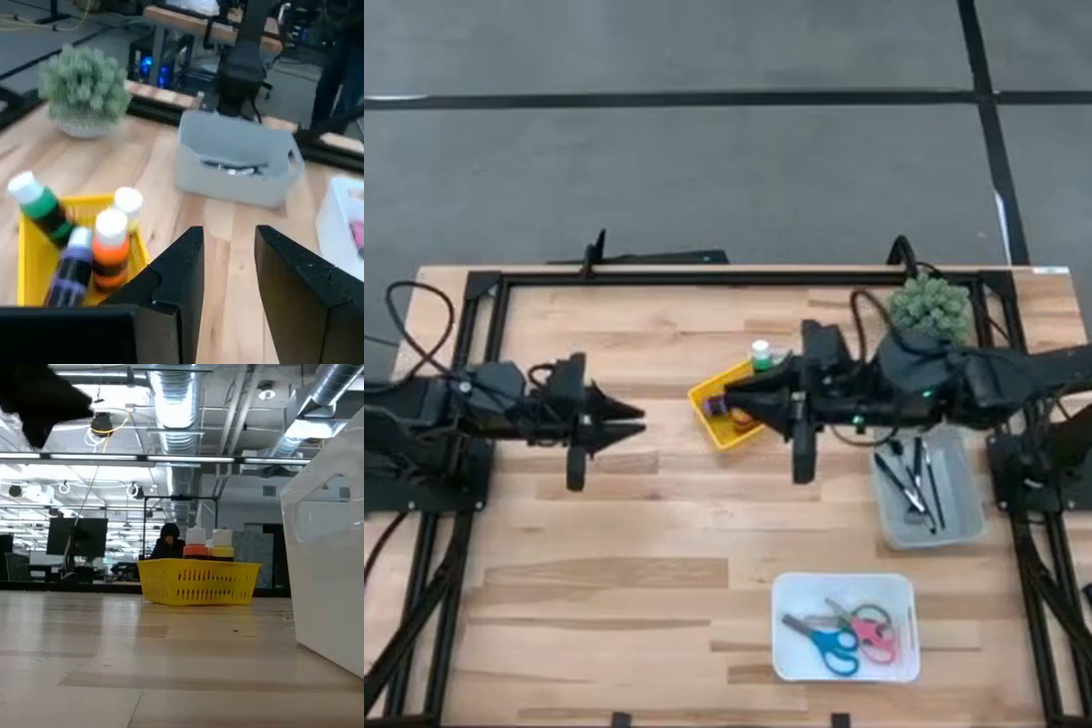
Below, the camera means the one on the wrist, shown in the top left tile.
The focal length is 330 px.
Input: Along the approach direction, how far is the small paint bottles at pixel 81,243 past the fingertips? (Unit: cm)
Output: 18.9 centimeters or so.
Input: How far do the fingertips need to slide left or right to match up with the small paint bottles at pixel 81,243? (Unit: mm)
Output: Roughly 133 millimeters to the left.
